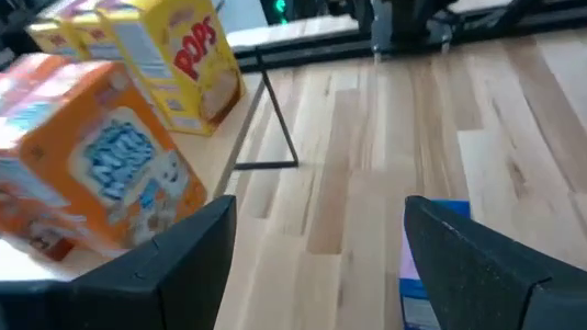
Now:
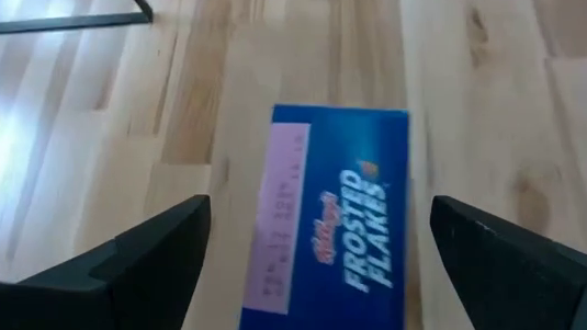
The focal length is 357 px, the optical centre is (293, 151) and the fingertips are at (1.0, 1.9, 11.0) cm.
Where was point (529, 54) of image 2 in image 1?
[556, 190]
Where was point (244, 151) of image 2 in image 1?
[363, 248]
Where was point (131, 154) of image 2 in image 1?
[285, 246]
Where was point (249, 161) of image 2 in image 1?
[367, 254]
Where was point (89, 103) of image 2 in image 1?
[257, 214]
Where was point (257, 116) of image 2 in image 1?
[370, 226]
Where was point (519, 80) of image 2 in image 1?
[551, 207]
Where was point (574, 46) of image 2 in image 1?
out of view
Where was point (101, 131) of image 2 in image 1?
[266, 231]
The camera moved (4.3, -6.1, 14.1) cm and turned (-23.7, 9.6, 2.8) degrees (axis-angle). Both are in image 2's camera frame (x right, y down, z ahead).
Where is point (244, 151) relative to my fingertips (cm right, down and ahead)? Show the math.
Same point in image 1: (363, 248)
Lens distortion: small
With the camera's turn undone = (363, 248) rotated by (23.7, -9.6, -2.8) degrees = (302, 95)
Disparity in x = 302 - 244 = 58 px
Pixels from centre = 302 - 293 = 9 px
Depth = (focal length * move right - pixels from centre * move ahead) / disparity = (357 * 4.3 - 9 * 14.1) / 58 = (1535.1 - 126.9) / 58 = 1408.2 / 58 = 24.3 cm
Right of the camera = (x - centre x) * depth / focal length = (244 - 293) * 24.3 / 357 = -3.3 cm
Down from the camera = (y - centre y) * depth / focal length = (151 - 151) * 24.3 / 357 = 0.0 cm
From the fingertips = (right, down, depth) - fingertips = (-3.3, 0.0, 24.3) - (1.0, 1.9, 11.0) = (-4.3, -1.9, 13.3) cm
Between the fingers? no
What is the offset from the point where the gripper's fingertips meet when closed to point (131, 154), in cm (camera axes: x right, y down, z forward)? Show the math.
Same point in image 1: (285, 246)
Lens distortion: small
With the camera's turn undone = (285, 246) rotated by (23.7, -9.6, -2.8) degrees = (225, 98)
Disparity in x = 225 - 131 = 94 px
Pixels from centre = 225 - 293 = -68 px
Depth = (focal length * move right - pixels from centre * move ahead) / disparity = (357 * 4.3 - (-68) * 14.1) / 94 = (1535.1 - (-958.8)) / 94 = 2493.9 / 94 = 26.5 cm
Right of the camera = (x - centre x) * depth / focal length = (131 - 293) * 26.5 / 357 = -12.0 cm
Down from the camera = (y - centre y) * depth / focal length = (154 - 151) * 26.5 / 357 = 0.2 cm
From the fingertips = (right, down, depth) - fingertips = (-12.0, 0.2, 26.5) - (1.0, 1.9, 11.0) = (-13.0, -1.7, 15.5) cm
Between the fingers? no
